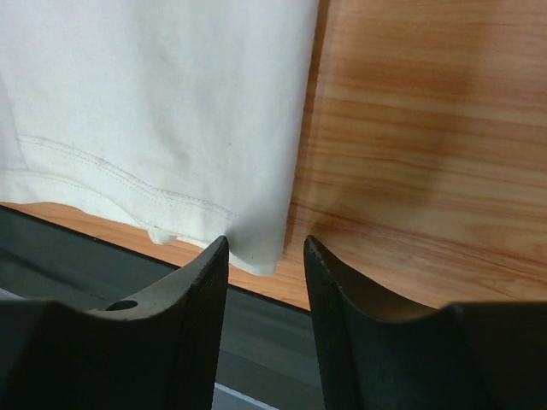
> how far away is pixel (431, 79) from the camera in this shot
Around 97 millimeters
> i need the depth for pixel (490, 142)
Around 101 millimeters
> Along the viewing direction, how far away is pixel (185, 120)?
Around 136 millimeters
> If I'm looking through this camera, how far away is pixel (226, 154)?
Around 135 millimeters
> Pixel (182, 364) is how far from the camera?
Around 67 millimeters
